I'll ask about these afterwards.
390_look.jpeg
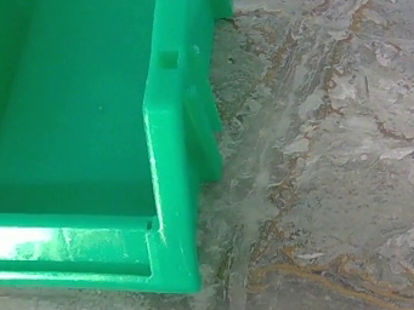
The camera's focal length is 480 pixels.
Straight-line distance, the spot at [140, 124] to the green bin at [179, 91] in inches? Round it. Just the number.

4

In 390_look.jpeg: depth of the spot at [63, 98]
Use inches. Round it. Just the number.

9

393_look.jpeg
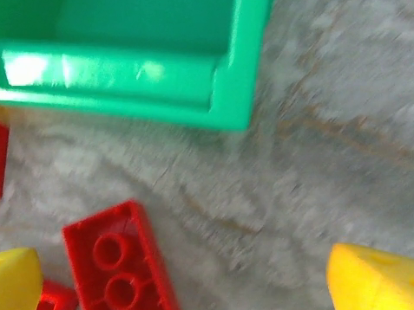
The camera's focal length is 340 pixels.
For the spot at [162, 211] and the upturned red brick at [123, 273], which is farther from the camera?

spot at [162, 211]

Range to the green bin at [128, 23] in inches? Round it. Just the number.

7

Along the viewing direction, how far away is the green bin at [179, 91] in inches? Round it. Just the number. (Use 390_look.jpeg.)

5

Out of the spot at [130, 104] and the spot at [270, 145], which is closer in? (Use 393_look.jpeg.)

spot at [130, 104]

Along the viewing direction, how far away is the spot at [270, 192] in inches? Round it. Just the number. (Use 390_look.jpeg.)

8

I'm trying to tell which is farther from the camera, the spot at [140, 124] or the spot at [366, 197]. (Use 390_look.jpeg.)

spot at [140, 124]

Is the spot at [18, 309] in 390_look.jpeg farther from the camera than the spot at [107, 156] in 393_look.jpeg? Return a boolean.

True

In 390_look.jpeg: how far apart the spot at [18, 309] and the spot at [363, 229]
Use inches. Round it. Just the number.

6

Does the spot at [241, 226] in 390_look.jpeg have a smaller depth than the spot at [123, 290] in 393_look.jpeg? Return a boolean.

False

